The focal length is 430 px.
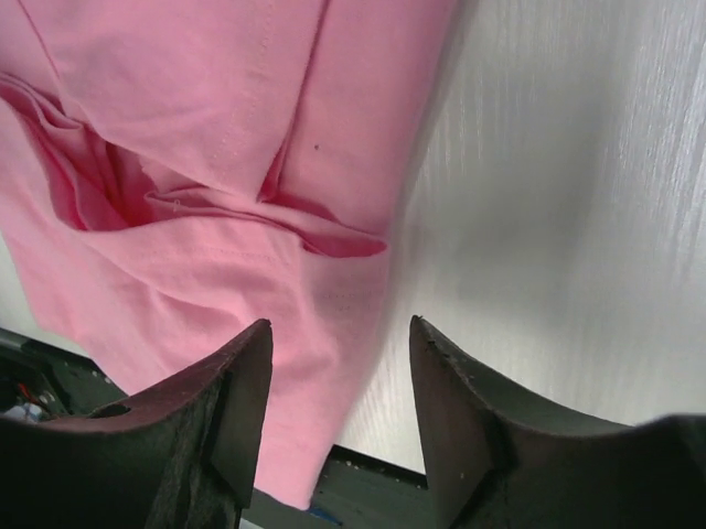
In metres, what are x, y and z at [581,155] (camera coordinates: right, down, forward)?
(0.061, -0.030, 0.114)

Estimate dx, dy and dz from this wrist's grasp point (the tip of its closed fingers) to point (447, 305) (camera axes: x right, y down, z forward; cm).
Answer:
(3.8, -0.6, 1.0)

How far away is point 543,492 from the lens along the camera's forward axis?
0.179 ft

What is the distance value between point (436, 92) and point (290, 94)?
0.048 m

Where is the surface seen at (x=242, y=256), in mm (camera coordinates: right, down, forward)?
(-46, -5, 179)

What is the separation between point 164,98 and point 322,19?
69 mm

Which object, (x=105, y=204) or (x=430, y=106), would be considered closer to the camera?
(x=430, y=106)

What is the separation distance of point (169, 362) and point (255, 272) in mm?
87

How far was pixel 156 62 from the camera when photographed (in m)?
0.154

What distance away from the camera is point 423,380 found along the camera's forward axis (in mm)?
127

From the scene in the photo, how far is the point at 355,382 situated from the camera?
19.0 centimetres

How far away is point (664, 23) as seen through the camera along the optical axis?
0.309ft

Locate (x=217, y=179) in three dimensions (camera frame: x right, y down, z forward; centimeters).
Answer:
(-5.1, -3.4, 16.4)

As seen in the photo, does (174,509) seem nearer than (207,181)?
Yes

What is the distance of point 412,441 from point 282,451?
77 millimetres

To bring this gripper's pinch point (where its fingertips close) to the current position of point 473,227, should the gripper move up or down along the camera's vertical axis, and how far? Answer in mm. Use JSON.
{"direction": "up", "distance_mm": 33}

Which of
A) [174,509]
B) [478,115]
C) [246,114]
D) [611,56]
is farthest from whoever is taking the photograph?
[246,114]

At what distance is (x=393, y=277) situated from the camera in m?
0.164

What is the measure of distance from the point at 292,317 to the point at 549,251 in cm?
10.3

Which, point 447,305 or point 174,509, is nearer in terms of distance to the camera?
point 174,509

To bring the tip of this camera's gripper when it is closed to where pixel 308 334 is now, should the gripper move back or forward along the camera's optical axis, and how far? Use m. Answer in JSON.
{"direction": "forward", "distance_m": 0.030}

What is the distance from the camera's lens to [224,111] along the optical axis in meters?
0.152

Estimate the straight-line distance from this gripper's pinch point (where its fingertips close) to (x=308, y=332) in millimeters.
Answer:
34

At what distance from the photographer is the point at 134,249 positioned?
0.600 ft

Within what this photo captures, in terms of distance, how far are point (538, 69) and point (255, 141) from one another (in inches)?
3.65

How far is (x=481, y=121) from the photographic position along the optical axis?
4.81 inches

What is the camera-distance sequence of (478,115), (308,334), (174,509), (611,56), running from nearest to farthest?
(174,509) < (611,56) < (478,115) < (308,334)
